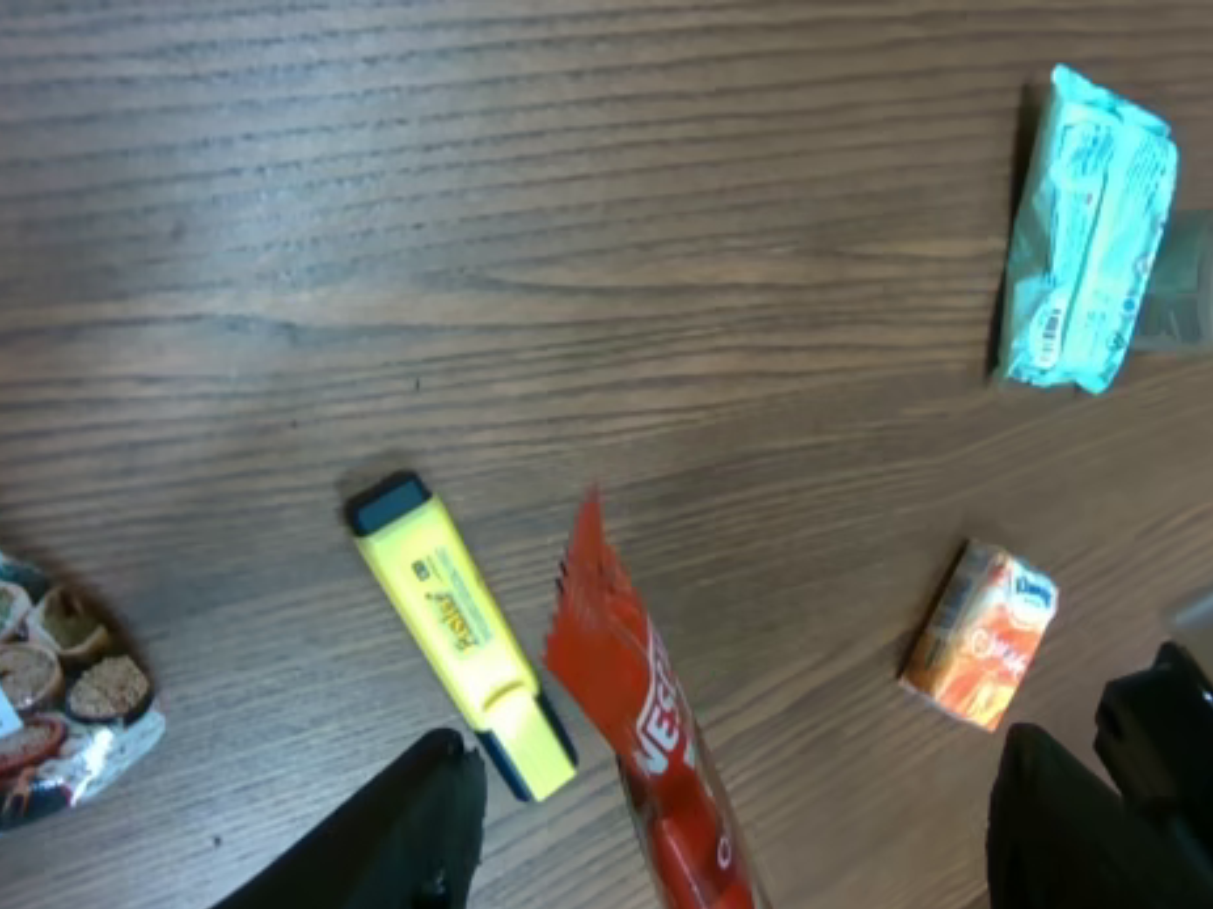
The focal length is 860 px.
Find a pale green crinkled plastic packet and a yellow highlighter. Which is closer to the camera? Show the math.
Pale green crinkled plastic packet: at (1101, 166), depth: about 35.8 cm
Yellow highlighter: at (410, 540), depth: about 23.8 cm
Comparison: 23.8 < 35.8
Answer: yellow highlighter
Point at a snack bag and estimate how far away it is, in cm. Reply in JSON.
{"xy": [19, 719], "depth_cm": 18.6}
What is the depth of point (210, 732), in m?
0.232
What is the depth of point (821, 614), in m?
0.354
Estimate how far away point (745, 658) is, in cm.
33.5
